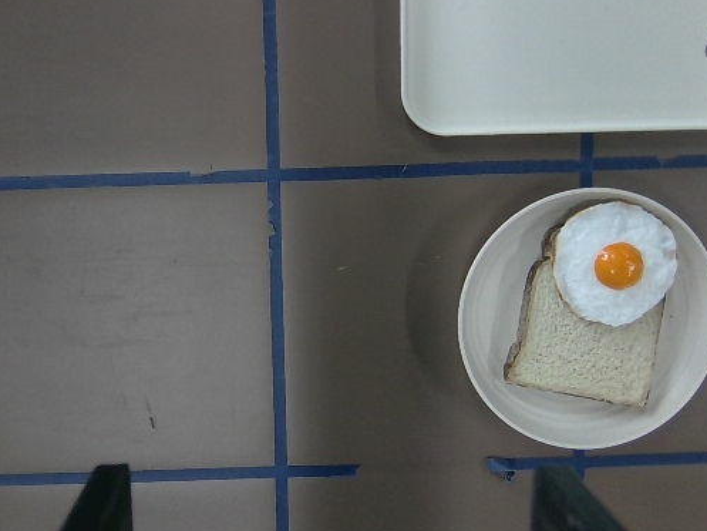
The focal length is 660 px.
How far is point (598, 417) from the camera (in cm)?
51.9
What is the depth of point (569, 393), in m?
0.510
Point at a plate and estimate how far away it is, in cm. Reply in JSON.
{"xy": [491, 315], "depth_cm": 51.8}
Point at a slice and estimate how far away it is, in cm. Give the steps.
Pixel: (579, 356)
Edges: (523, 319), (654, 354)
Apparent size = √((654 − 523)² + (354 − 319)²) = 136 px
Physical size ≈ 10.6 cm
Depth = focal length × physical size ÷ apparent size = 660 × 10.6 ÷ 136 = 51.4 cm
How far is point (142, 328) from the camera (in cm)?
52.6
